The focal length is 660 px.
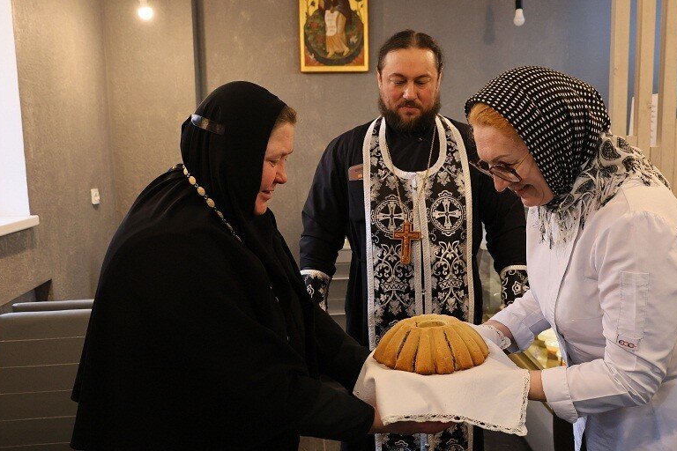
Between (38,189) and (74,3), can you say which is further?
(74,3)

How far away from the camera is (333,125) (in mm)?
5440

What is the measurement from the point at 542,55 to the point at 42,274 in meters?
4.13

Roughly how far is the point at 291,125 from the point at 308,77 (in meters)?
4.01

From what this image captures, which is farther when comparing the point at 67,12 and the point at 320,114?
the point at 320,114

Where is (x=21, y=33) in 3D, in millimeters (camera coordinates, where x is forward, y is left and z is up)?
(3370, 1565, 947)

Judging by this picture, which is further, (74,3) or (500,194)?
(74,3)

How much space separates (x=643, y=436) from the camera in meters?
1.37

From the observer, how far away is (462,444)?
7.78 ft

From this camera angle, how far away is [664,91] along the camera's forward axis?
2858mm

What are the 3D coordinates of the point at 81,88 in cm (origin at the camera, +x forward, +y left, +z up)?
(438, 166, 88)

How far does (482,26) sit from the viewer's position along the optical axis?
5.41m

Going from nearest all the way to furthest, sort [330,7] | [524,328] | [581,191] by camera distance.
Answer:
[581,191]
[524,328]
[330,7]

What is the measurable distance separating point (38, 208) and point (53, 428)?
1645 millimetres

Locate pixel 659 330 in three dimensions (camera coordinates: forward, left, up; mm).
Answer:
(1245, -615, -201)

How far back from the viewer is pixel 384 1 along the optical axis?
533 cm

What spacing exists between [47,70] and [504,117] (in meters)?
3.14

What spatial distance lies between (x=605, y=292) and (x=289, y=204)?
4.30 m

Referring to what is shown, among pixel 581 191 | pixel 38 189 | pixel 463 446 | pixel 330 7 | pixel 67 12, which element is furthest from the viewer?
pixel 330 7

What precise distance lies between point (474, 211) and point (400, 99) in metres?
0.49

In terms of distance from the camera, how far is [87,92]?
4513 mm

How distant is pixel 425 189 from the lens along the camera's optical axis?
2.42 metres

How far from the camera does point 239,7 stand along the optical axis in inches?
207
